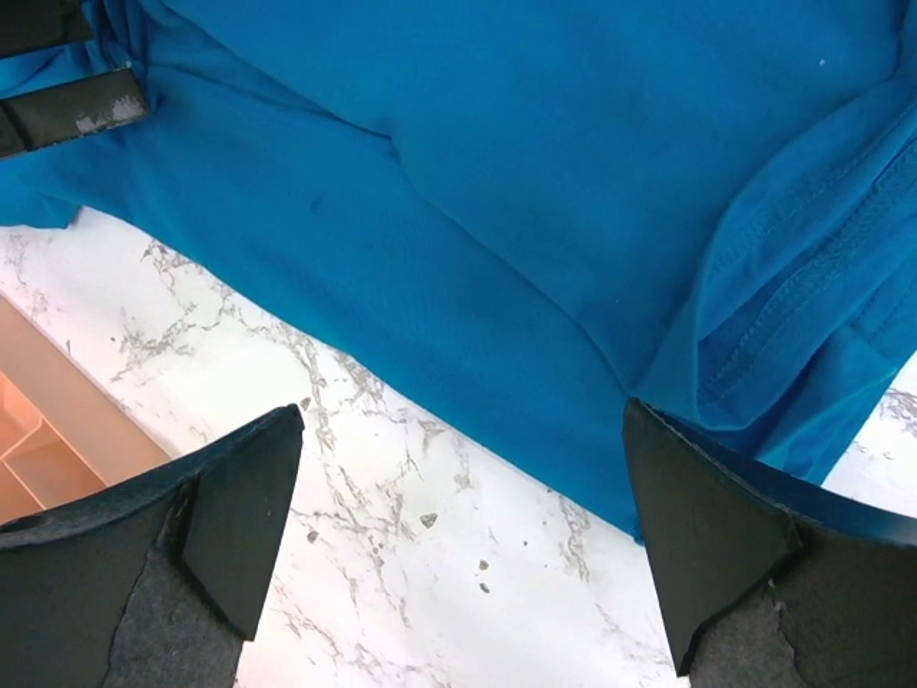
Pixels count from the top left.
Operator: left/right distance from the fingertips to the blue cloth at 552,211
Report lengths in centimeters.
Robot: It comes to 3.4 cm right.
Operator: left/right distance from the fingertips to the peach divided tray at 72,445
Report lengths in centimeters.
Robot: It comes to 24.6 cm left.
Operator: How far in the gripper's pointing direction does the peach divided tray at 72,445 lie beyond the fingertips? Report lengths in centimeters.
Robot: About 9.5 cm along the axis.
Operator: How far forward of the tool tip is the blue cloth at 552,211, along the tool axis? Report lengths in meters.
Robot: About 0.090 m, forward only.
